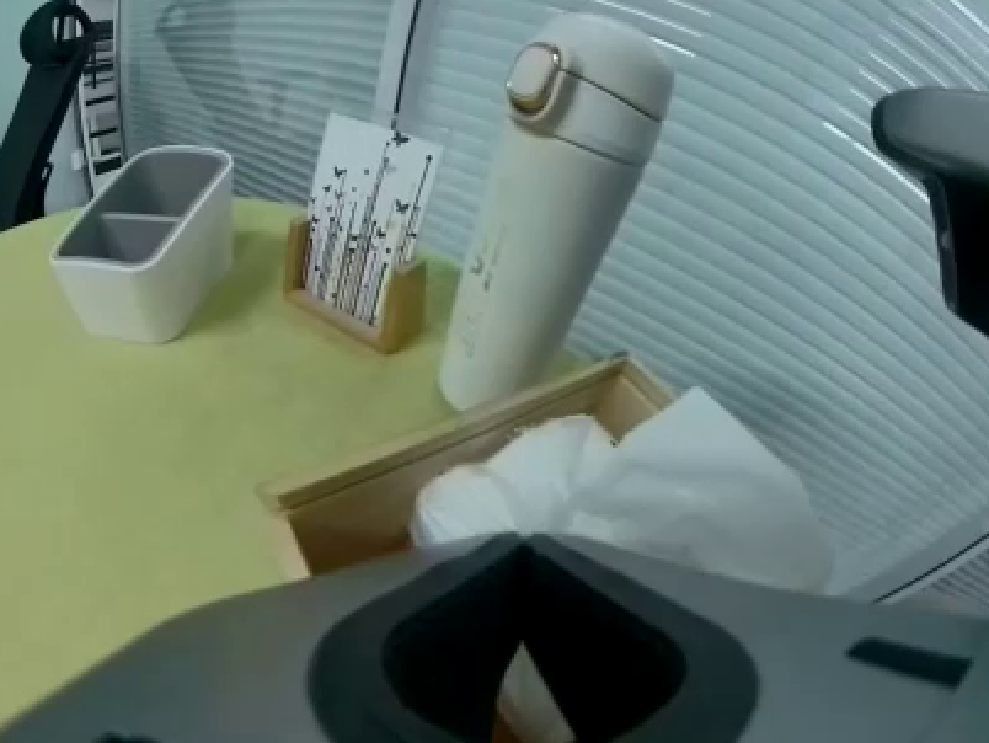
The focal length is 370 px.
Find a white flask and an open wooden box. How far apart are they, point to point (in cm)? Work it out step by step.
White flask: pixel (549, 210), depth ≈ 13.4 cm
Open wooden box: pixel (375, 493), depth ≈ 10.9 cm
Offset in the image plane ≈ 11.4 cm
Depth offset = 13.4 - 10.9 = 2.5 cm
Total distance = √(offset in the image plane² + depth offset²) = √(11.4² + 2.5²) = 11.7 cm
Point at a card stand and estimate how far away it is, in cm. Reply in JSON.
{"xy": [399, 311], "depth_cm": 22.8}
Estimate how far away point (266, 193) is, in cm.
51.8
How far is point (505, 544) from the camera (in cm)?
9.5
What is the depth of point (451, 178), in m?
0.419
